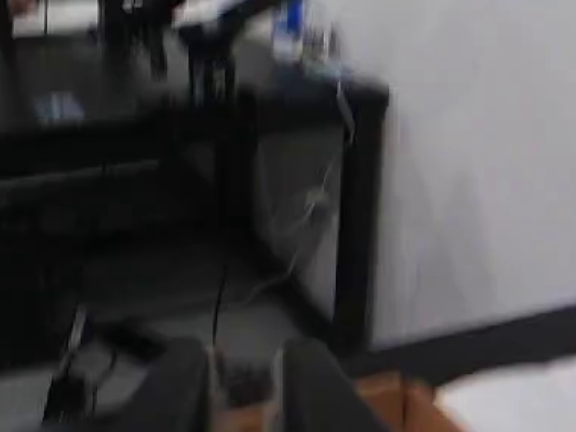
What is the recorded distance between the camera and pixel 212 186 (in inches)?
94.05

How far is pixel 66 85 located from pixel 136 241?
926mm

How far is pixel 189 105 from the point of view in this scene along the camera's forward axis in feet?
3.912

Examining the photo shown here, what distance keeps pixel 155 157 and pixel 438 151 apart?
465mm

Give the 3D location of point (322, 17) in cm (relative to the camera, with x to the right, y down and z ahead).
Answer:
(7.0, -39.7, 149.6)

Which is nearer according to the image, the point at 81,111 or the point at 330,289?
the point at 81,111

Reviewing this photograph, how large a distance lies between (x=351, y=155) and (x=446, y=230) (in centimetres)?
22.6

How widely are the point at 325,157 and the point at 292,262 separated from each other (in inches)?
15.41

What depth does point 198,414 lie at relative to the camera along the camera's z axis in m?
0.096

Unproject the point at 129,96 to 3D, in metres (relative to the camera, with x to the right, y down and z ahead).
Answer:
(-0.268, -0.203, 1.250)

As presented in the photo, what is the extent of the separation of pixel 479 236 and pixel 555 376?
647mm

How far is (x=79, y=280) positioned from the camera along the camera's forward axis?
2.011 m

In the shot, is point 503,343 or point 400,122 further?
point 400,122

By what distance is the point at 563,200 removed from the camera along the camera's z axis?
3.406 ft

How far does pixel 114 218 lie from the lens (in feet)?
7.481

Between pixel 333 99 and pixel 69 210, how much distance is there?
4.316ft

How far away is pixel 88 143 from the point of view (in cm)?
114.0

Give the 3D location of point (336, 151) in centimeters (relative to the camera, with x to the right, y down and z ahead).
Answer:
(9.8, -13.1, 152.6)

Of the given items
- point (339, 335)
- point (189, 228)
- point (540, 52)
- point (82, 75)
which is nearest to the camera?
point (540, 52)

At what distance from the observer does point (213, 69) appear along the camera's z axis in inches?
46.52

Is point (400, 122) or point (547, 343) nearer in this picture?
point (547, 343)

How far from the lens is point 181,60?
146.5cm

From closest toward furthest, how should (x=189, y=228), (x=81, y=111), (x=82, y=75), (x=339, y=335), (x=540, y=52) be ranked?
(x=540, y=52)
(x=81, y=111)
(x=82, y=75)
(x=339, y=335)
(x=189, y=228)
